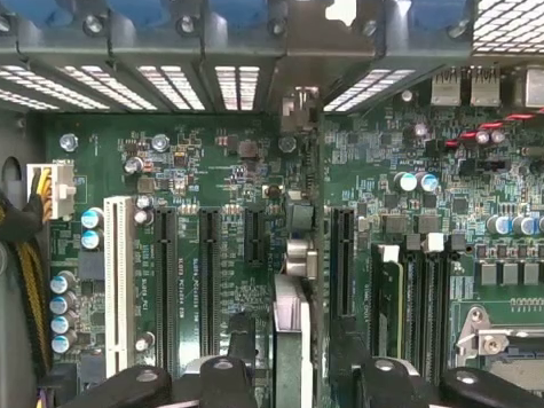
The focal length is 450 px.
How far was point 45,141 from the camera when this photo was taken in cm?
20.1

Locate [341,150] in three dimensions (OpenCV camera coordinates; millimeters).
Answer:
(32, -25, 210)

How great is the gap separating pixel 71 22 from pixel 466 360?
0.715 feet

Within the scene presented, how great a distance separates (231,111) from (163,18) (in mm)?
107

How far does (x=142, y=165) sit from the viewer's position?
0.669 ft

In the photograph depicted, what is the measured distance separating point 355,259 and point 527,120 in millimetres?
101

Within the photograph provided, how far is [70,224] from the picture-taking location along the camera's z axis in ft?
0.67

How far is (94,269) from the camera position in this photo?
0.664 feet

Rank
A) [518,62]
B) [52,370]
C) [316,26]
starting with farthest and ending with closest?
[52,370] > [518,62] > [316,26]

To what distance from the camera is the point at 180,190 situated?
20.6 centimetres

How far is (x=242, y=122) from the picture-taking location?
0.677ft

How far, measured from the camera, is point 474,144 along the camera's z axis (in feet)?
0.69

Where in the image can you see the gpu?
(291,350)

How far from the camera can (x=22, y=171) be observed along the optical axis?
19.3cm

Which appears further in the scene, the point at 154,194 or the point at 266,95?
the point at 154,194

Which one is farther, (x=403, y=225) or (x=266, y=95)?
(x=403, y=225)

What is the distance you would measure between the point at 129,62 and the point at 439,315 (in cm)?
17.8

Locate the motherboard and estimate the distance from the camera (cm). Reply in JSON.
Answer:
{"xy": [541, 197], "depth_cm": 21.7}

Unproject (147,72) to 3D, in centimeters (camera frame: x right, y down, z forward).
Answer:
(-3.3, -3.5, 11.9)
